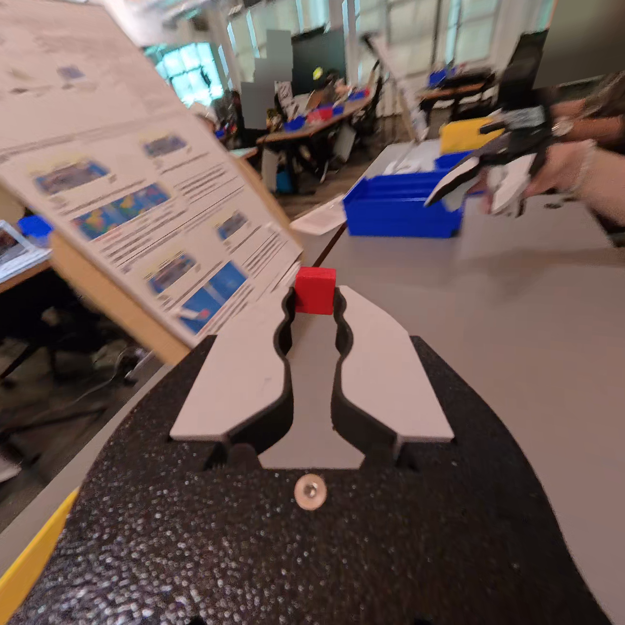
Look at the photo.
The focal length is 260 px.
Please tell me the depth of the point at (126, 428) as seen from the camera. Report lengths in m. Return JSON.
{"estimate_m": 0.06}
does the point at (611, 545) sit further than 0.1 m away from the lens
Return JSON.
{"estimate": true}
For this image, is the point at (430, 29) less than 2 m away from the camera? Return JSON.
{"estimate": false}
At what distance from the camera does the point at (267, 180) appear (m)? Return JSON.
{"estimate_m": 3.40}
Give me the range from the camera to the point at (438, 48). Report lengths in m. Return JSON.
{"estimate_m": 4.88}
